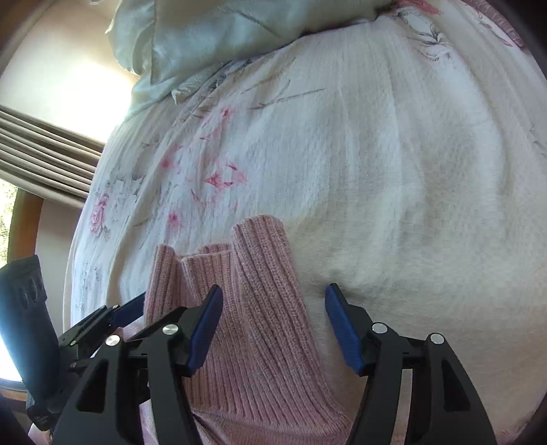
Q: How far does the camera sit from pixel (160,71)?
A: 242 mm
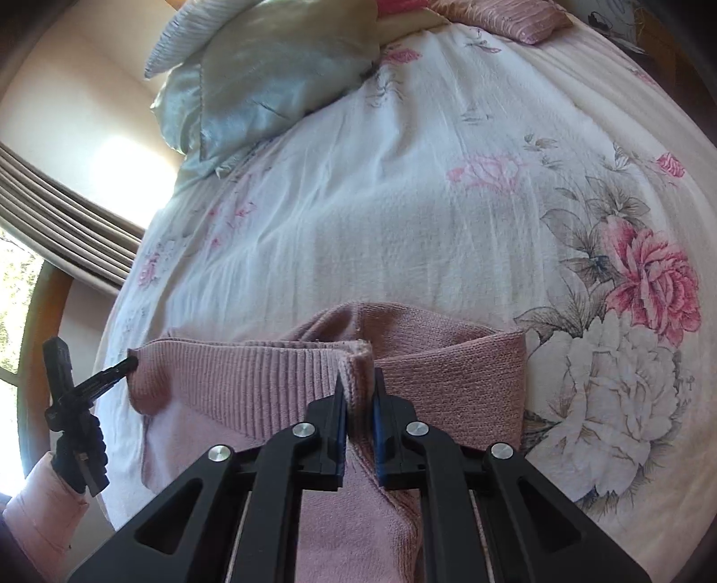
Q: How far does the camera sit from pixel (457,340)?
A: 175 mm
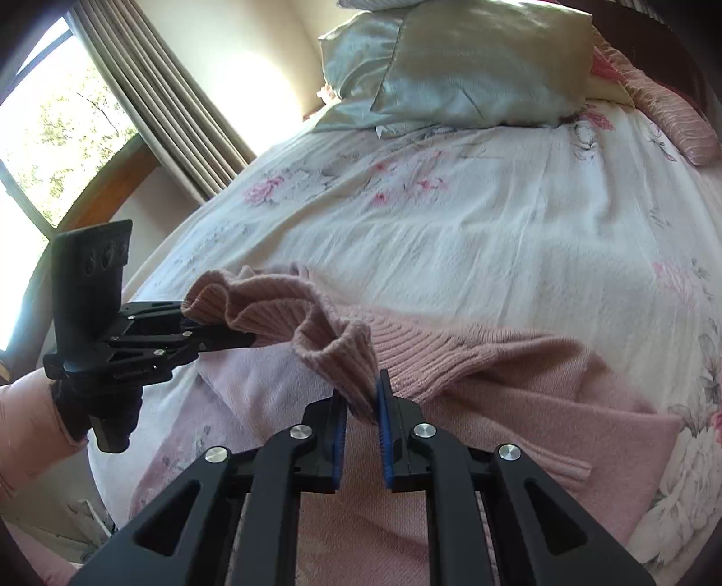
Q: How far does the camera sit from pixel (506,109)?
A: 359 mm
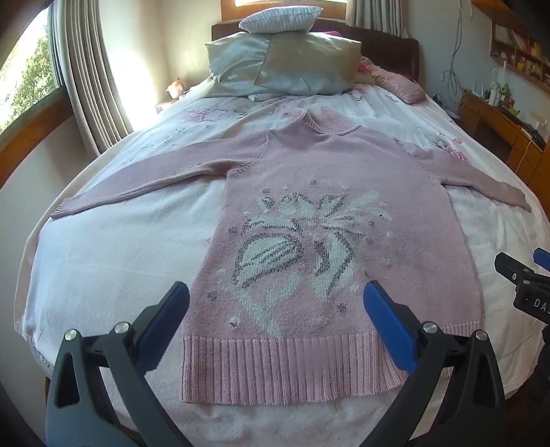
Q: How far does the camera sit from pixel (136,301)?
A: 212 mm
